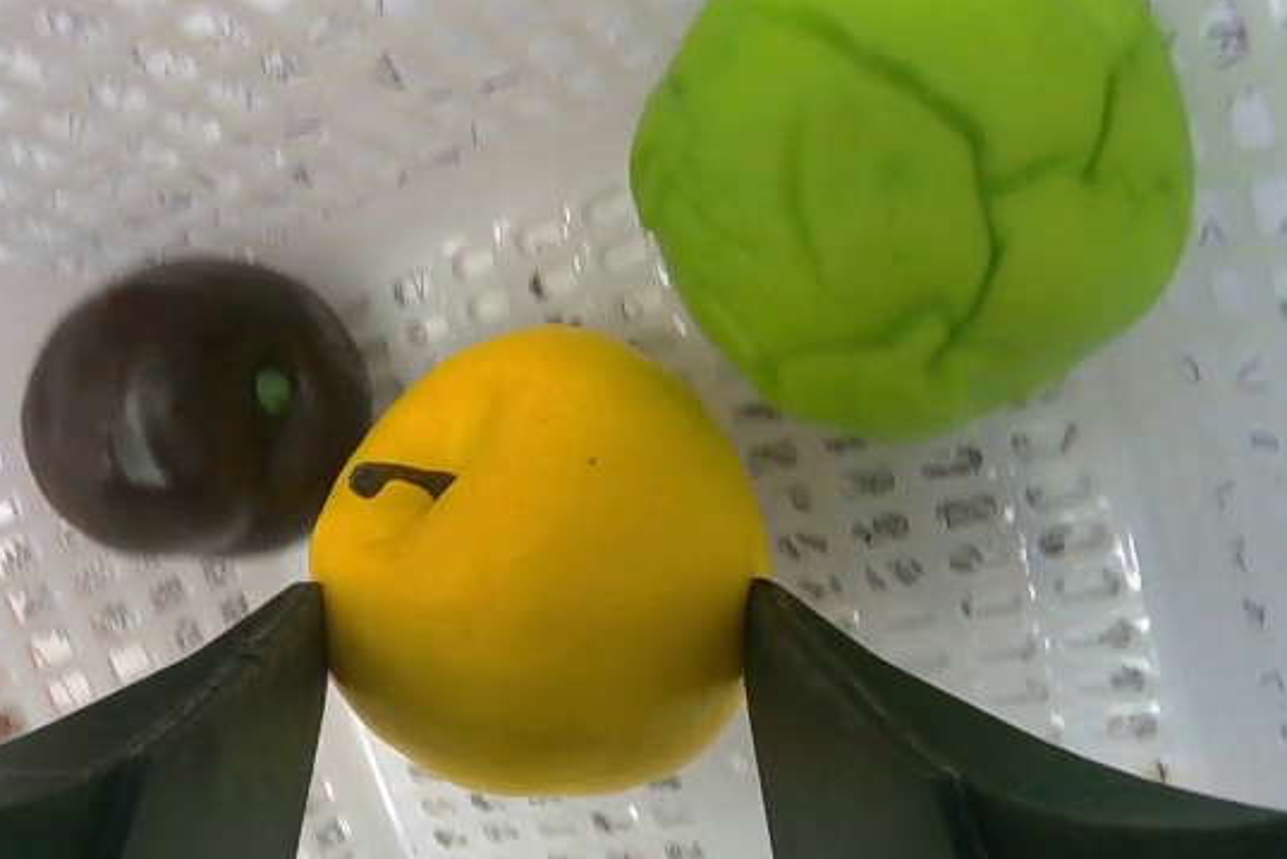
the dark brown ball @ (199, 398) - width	2.6 inches
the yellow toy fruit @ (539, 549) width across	2.6 inches
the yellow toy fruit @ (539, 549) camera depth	5.0 inches
